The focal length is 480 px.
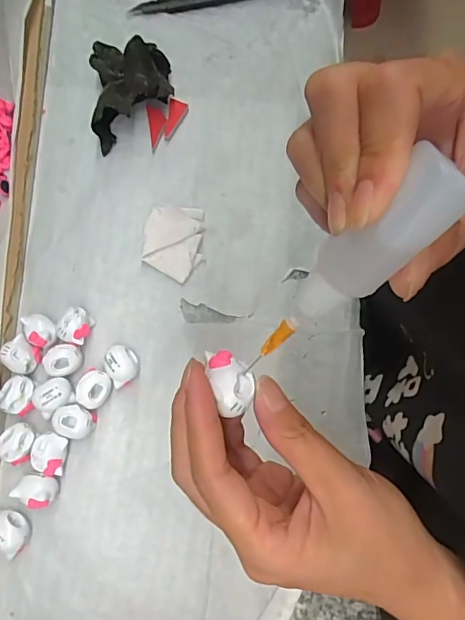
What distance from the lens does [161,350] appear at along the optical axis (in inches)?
13.31

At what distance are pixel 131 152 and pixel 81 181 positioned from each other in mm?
45

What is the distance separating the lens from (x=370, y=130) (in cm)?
13.9

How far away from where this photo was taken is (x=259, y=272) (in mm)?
353

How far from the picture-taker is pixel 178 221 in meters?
0.358

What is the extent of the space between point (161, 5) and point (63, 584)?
1.463 ft

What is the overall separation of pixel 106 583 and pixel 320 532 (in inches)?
7.44

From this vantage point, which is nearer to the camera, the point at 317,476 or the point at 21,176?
the point at 317,476

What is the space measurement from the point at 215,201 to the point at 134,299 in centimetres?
9.6

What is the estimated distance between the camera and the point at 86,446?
324mm

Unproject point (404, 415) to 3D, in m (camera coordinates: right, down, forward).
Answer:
(0.100, 0.061, 0.280)

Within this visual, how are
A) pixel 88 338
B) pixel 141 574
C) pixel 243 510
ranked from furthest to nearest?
pixel 88 338
pixel 141 574
pixel 243 510

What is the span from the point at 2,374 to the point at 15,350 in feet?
0.070

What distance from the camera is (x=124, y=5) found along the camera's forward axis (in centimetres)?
41.9

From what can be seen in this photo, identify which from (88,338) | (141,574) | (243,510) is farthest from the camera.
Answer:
(88,338)

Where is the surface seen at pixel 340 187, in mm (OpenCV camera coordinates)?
(34, -39, 152)

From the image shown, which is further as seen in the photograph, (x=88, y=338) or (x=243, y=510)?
(x=88, y=338)

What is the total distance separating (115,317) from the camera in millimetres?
347

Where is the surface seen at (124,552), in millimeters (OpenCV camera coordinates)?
(-68, 153, 305)

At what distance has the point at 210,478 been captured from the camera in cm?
17.1

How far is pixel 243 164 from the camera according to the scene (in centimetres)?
37.4

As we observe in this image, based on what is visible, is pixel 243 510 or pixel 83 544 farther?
pixel 83 544
